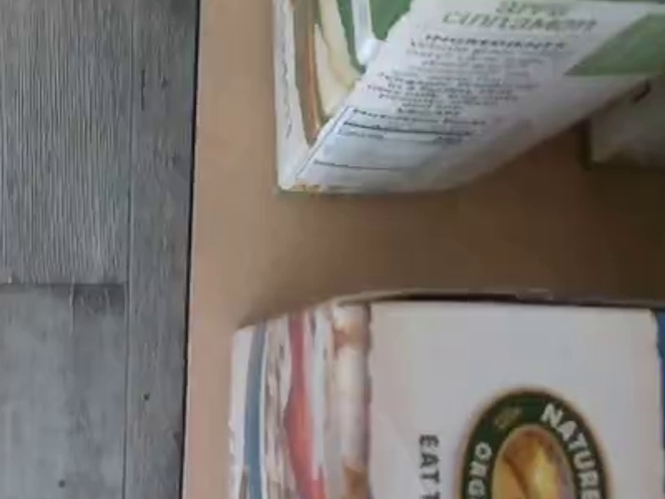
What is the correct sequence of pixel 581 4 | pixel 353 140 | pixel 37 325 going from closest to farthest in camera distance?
1. pixel 581 4
2. pixel 353 140
3. pixel 37 325

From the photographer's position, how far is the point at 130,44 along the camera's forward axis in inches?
16.84

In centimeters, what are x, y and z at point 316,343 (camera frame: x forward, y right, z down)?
(16.1, -0.3, 1.5)

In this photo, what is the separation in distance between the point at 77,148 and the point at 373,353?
306 millimetres

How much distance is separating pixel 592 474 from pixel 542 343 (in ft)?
0.062

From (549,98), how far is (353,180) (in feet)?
0.351

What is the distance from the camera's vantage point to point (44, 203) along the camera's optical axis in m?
0.414

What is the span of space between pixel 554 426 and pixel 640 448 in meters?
0.013

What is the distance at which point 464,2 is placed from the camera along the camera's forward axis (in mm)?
160

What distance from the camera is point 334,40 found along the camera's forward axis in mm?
219

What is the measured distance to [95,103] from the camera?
423 millimetres

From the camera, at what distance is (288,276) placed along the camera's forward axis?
1.130 feet

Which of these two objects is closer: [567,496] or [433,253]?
[567,496]

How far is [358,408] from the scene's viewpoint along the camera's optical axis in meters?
0.141

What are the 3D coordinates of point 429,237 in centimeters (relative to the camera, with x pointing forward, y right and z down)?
(35.2, 3.4, -0.4)

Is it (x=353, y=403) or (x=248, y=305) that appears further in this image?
(x=248, y=305)

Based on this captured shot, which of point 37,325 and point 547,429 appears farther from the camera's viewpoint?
point 37,325

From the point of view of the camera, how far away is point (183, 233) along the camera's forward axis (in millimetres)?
420

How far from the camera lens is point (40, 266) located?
1.347 ft

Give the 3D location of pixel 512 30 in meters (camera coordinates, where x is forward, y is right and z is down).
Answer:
(0.173, 0.031, -0.037)

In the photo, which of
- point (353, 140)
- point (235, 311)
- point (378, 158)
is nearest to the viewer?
point (353, 140)

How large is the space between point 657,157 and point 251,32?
0.145 m

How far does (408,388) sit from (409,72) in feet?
0.258
